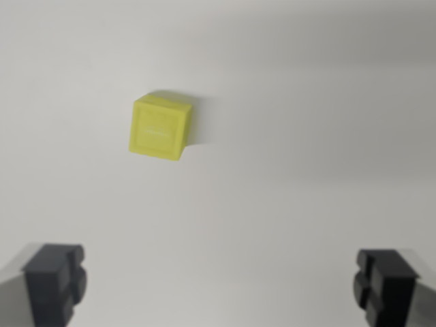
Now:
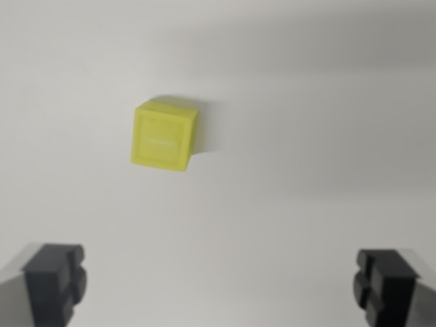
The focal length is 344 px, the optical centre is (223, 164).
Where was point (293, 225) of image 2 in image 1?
[280, 213]
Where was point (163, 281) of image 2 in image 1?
[157, 264]
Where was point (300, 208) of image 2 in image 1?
[285, 198]
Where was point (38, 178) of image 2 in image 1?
[42, 164]
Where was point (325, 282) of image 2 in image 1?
[308, 268]
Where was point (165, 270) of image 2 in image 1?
[159, 253]
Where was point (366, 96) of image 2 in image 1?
[349, 95]
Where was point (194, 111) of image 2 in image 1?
[188, 105]
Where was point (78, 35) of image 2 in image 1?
[82, 32]
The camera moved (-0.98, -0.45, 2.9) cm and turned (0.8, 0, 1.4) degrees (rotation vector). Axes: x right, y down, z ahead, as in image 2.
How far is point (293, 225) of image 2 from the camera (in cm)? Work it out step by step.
Same point in image 1: (280, 213)
Lens distortion: small
With the camera's turn undone = (280, 213) rotated by (-0.8, 0, -1.4) degrees = (281, 216)
Parallax in x = 281 - 293 = -12 px
Pixels from centre = 281 - 223 = 58 px
Depth = (focal length * move right - pixels from centre * move ahead) / parallax = (344 * (-0.98) - 58 * 2.9) / (-12) = (-337.12 - 168.2) / (-12) = -505.32 / (-12) = 42.1 cm
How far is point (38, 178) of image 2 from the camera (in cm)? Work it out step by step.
Same point in image 1: (42, 164)
Lens distortion: small
With the camera's turn undone = (42, 164) rotated by (-0.8, 0, -1.4) degrees = (42, 173)
Parallax in y = 173 - 178 = -5 px, too small to triangulate
Estimated depth ≈ 40.3 cm
